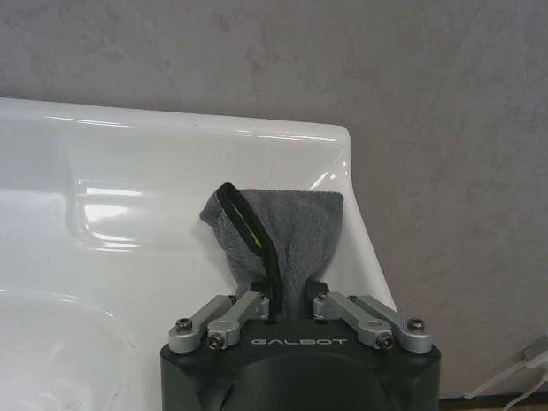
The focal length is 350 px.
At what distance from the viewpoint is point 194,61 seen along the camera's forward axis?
0.254 m

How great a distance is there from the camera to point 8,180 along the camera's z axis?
267 millimetres

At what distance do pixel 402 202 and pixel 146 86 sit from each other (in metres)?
0.281

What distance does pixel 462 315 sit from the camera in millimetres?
584

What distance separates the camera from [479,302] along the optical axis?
1.833 ft

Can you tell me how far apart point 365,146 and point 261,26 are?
144 millimetres

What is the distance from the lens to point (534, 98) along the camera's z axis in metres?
0.309

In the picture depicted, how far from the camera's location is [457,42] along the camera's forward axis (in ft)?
0.874

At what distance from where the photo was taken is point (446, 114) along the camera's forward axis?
1.019ft

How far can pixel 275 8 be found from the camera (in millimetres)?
237

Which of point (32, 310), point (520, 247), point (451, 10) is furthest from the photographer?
point (520, 247)

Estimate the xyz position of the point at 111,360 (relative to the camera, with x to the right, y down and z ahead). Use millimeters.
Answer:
(-100, 95, 208)

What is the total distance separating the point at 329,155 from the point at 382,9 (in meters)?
0.110

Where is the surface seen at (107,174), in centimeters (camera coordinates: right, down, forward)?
(-12.8, -2.4, 26.3)

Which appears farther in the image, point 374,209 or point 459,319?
point 459,319

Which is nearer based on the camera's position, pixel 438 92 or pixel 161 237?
pixel 161 237

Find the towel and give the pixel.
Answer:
(283, 235)

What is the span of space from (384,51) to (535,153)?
0.213 m
